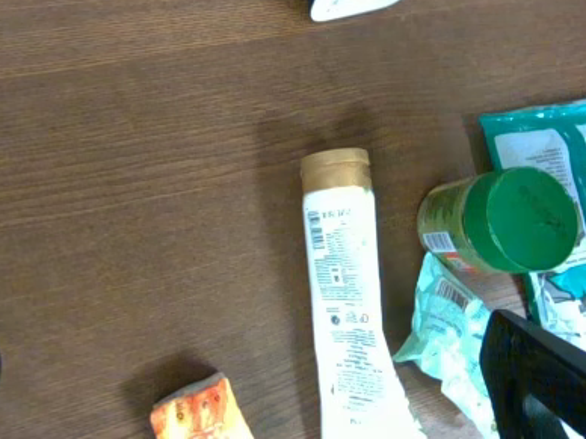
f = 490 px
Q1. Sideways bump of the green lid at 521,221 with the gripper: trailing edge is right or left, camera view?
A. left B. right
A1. A

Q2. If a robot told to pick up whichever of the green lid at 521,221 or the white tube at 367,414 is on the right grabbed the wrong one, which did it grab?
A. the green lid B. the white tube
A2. B

